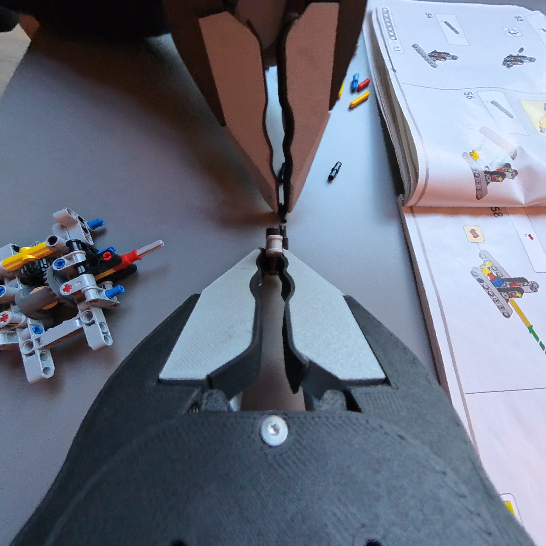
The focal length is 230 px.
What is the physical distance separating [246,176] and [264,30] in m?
0.08

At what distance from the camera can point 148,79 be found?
205 mm

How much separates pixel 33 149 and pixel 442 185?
308 mm

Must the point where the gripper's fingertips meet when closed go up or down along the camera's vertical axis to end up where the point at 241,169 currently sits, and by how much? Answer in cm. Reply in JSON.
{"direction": "up", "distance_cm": 6.9}

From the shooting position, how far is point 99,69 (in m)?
0.20

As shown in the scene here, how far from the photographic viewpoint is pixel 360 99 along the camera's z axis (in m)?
0.20

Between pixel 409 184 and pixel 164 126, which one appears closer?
pixel 409 184

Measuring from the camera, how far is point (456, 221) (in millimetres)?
173

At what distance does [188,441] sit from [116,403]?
0.03 m

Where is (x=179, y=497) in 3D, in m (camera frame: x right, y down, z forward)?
(-0.017, 0.040, 0.041)

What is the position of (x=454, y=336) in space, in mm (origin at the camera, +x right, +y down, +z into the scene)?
(117, 41, 147)

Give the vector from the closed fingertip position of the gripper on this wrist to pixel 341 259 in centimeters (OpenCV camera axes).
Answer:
(5.0, 0.4, 1.1)

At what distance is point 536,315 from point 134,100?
0.35 metres

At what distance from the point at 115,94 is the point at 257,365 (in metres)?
0.26

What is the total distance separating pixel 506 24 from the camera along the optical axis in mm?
243

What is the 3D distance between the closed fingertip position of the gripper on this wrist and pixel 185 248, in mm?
62

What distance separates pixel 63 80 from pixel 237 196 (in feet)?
0.62

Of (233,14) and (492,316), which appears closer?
(233,14)

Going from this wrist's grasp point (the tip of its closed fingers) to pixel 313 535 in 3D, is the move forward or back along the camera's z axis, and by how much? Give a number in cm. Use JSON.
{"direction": "back", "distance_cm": 11.6}

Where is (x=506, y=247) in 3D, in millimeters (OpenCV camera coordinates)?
(171, -19, 168)

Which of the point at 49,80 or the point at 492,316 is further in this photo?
the point at 49,80

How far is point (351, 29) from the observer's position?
0.11m

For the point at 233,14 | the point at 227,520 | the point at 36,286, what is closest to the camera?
the point at 227,520

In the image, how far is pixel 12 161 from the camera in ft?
0.57

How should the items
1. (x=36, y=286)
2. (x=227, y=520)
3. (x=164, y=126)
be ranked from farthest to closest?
(x=164, y=126) → (x=36, y=286) → (x=227, y=520)

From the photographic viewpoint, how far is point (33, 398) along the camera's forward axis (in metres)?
0.13

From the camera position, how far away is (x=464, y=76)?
0.21m
